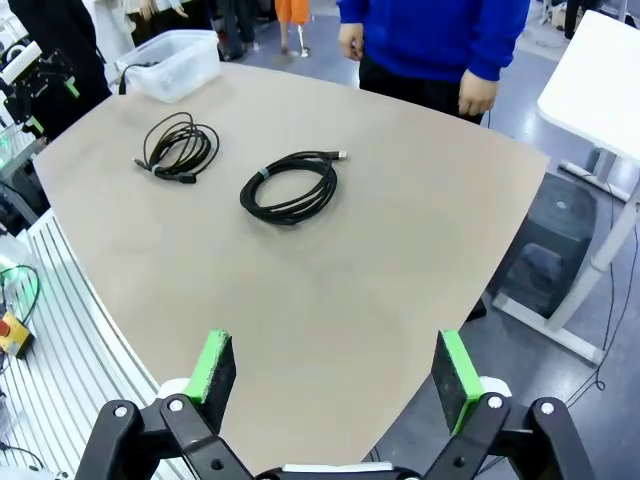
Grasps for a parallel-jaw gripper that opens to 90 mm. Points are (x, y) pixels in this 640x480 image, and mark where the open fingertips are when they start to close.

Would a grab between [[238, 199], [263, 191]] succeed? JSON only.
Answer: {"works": true}

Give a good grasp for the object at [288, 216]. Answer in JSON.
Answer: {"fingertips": [[317, 177], [339, 170]]}

